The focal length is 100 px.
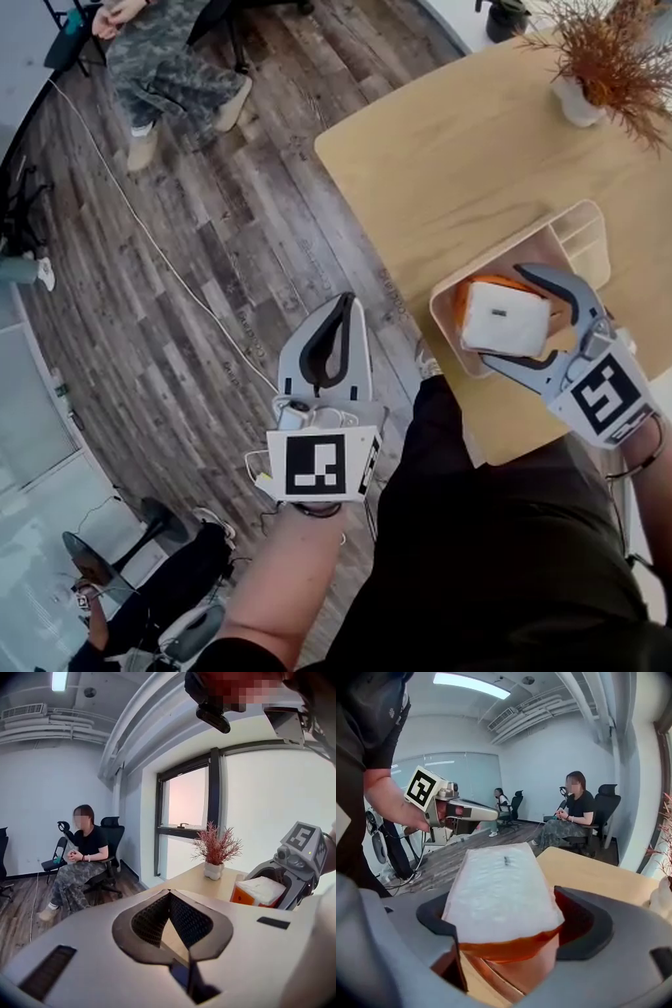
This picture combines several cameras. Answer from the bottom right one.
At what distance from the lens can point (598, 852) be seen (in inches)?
50.31

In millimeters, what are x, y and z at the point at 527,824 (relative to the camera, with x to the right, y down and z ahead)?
(756, -492, 3052)

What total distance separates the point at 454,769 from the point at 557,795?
273.4 cm

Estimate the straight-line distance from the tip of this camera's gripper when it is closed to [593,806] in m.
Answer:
1.166

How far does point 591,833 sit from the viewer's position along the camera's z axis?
0.874 meters

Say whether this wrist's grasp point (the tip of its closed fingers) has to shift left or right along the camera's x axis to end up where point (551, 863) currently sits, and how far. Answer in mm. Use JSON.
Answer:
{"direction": "right", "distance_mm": 161}

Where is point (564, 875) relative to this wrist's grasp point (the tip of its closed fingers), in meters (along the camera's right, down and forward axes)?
(0.183, 0.057, 0.156)

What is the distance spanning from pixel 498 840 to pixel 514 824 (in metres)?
0.927

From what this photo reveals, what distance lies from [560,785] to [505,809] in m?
1.503

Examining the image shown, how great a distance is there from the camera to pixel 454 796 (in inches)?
7.89

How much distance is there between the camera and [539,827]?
8.746ft

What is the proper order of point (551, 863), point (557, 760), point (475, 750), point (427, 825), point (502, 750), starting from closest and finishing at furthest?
point (427, 825), point (551, 863), point (557, 760), point (475, 750), point (502, 750)

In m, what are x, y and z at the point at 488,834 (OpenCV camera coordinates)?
(-0.439, -0.158, 2.794)

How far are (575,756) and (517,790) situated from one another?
6.244 ft

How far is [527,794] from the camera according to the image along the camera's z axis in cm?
273.0

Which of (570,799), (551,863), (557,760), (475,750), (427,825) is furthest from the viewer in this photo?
(475,750)

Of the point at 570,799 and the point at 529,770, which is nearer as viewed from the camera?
the point at 570,799

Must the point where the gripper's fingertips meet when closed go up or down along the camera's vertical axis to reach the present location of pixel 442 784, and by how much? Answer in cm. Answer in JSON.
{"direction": "up", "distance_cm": 15.5}

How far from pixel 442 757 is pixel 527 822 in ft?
10.236

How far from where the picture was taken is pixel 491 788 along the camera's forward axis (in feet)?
9.785

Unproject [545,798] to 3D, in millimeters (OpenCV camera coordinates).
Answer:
(1078, -1117, 2380)

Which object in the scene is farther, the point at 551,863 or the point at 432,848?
the point at 432,848

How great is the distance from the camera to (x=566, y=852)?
0.350 metres

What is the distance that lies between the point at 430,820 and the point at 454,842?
2.806 m

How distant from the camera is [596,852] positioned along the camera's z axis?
129.7cm

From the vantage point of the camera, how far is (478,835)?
288.9 centimetres

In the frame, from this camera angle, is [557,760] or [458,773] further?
[458,773]
